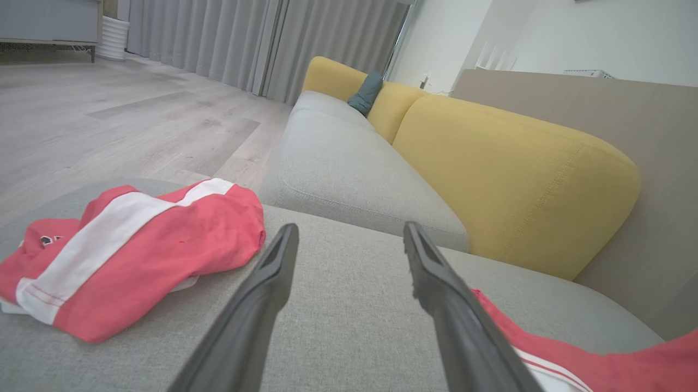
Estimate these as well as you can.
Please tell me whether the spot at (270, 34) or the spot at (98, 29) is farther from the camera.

The spot at (270, 34)

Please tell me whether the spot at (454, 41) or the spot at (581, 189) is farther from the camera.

The spot at (454, 41)

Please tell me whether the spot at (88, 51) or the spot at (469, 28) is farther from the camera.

The spot at (88, 51)

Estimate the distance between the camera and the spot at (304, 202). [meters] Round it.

~0.6 meters

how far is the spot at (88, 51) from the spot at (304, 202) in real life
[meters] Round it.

~3.2 meters

